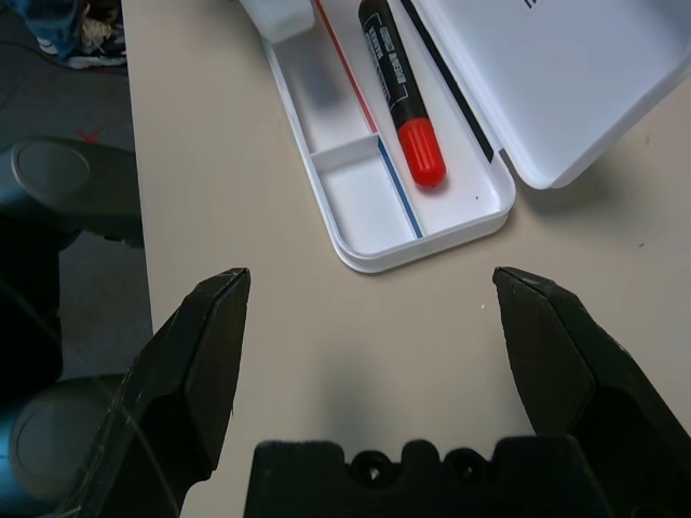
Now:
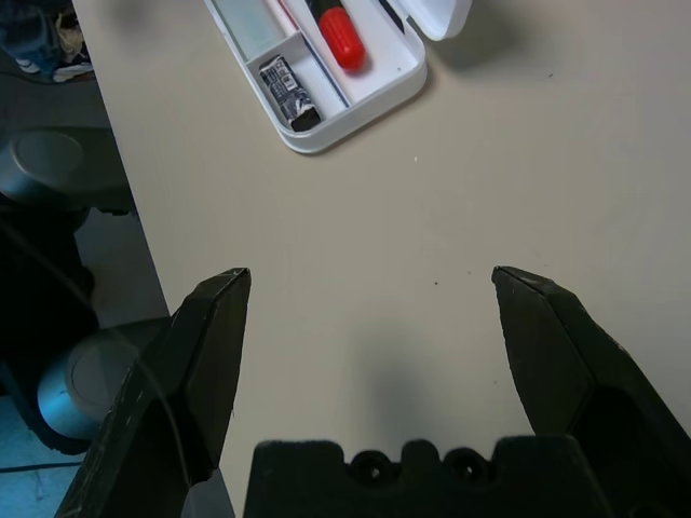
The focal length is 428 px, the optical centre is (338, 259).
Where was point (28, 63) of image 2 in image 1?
[49, 43]
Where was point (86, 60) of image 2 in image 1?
[106, 57]
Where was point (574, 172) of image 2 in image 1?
[664, 369]
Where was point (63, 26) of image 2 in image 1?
[89, 16]
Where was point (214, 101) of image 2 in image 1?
[262, 183]
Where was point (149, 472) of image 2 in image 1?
on the gripper
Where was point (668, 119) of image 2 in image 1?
out of view
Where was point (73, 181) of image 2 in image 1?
[72, 203]
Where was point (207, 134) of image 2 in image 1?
[248, 220]
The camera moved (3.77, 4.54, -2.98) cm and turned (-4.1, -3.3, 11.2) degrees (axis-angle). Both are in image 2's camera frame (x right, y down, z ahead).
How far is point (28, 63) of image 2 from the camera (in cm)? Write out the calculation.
In image 1: (49, 43)
Lens distortion: small
With the camera's turn undone = (49, 43) rotated by (4.1, 3.3, -11.2) degrees = (36, 71)
Shift in x = 36 - 28 = 8 px, too small to triangulate
Depth by eye ≈ 127.4 cm
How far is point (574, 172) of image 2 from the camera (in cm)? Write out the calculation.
In image 1: (664, 369)
Lens distortion: small
With the camera's turn undone = (664, 369) rotated by (4.1, 3.3, -11.2) degrees = (714, 272)
Shift in x = 714 - 574 = 140 px
Pixels from centre = 714 - 338 = 376 px
Depth = (focal length × move right - pixels from centre × move ahead) / shift = (428 × 3.77 - 376 × (-2.98)) / 140 = (1613.56 - (-1120.48)) / 140 = 2734.04 / 140 = 19.5 cm
